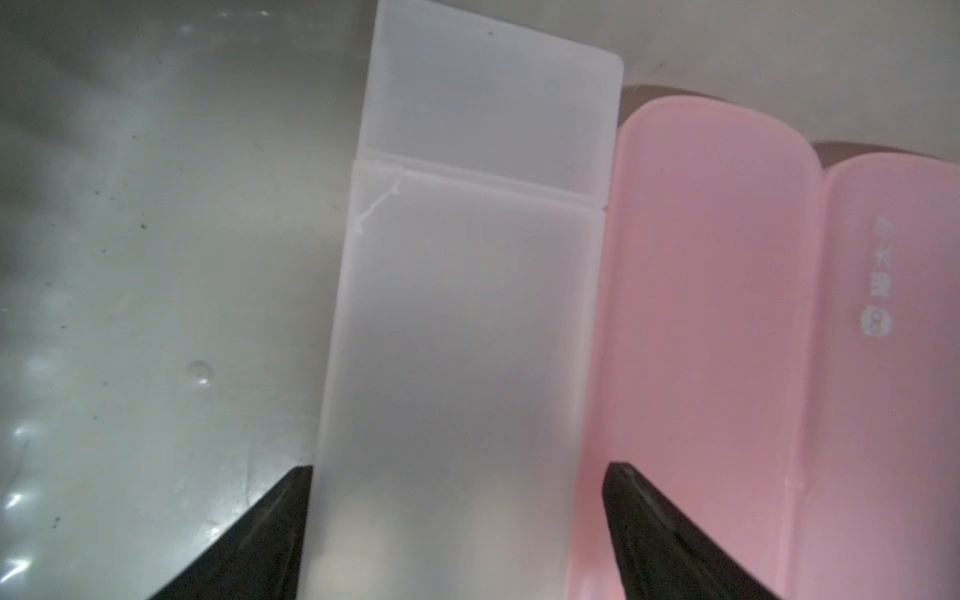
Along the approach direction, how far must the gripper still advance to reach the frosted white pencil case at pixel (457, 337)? 3.1cm
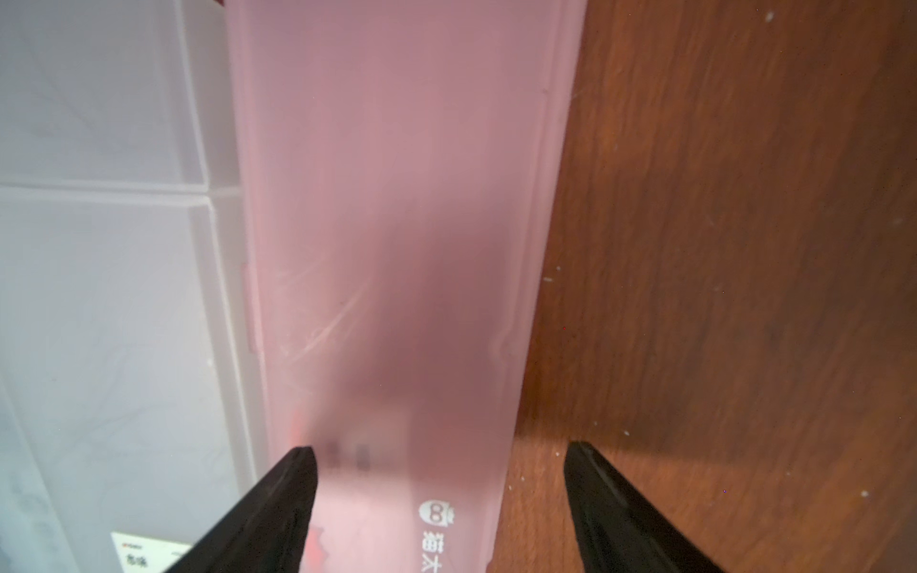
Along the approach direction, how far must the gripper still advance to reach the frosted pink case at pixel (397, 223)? 2.0cm
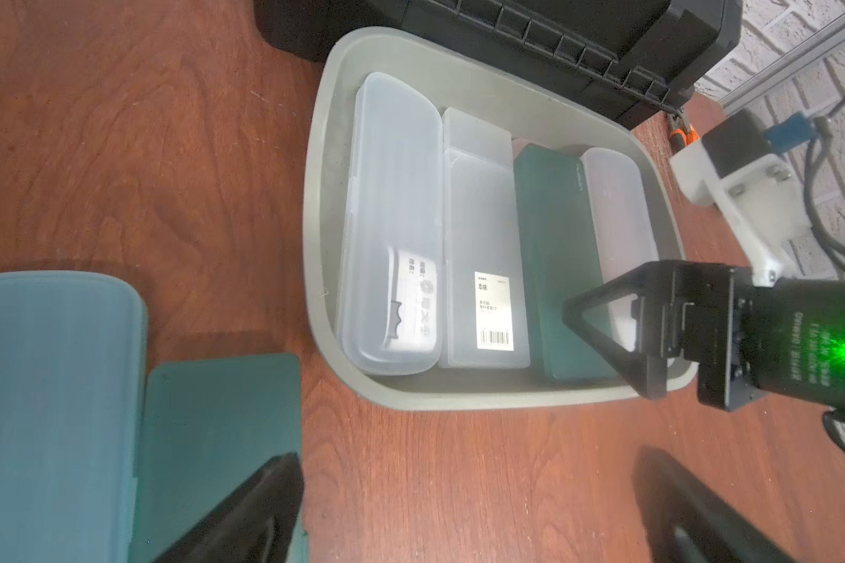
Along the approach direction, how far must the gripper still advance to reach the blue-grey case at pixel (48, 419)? 5.2cm
